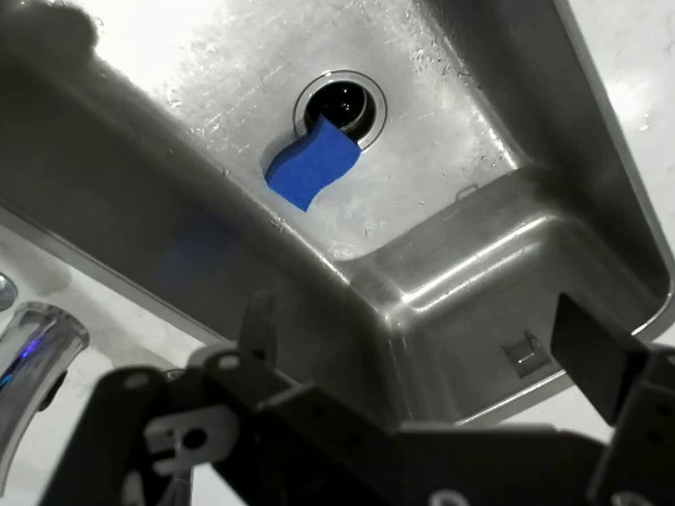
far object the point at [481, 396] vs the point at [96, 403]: point at [481, 396]
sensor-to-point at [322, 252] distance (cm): 76.9
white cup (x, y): no white cup in view
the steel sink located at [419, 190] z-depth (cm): 74.1
